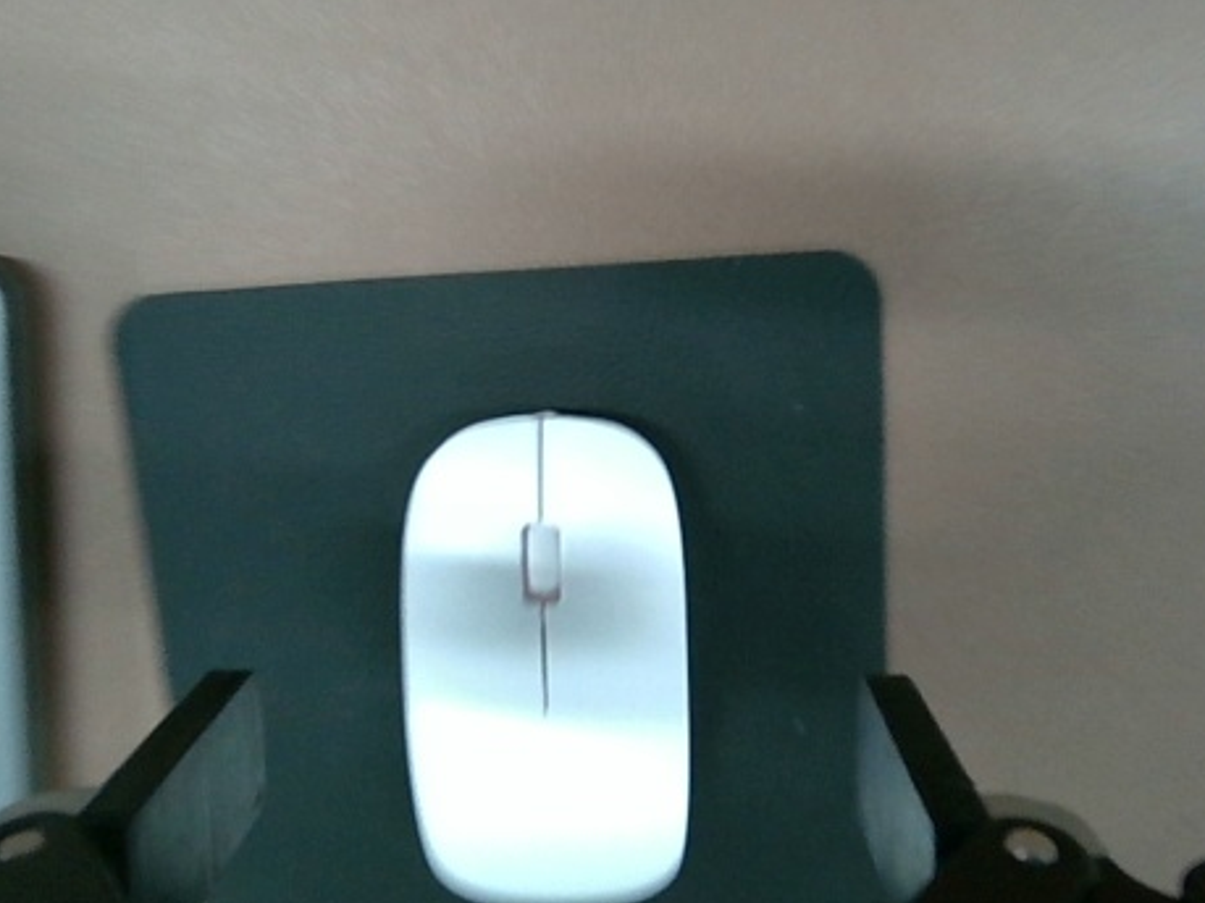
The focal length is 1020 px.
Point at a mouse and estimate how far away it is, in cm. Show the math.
Location: (542, 570)
Edges: (404, 665), (687, 658)
Apparent size = √((687 - 404)² + (665 - 658)²) = 283 px
Actual size ≈ 5.5 cm
Distance = focal length × actual size / apparent size = 1020 × 5.5 / 283 = 19.8 cm
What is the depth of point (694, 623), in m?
0.22
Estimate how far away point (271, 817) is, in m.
0.23
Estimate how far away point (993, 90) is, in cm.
19.9
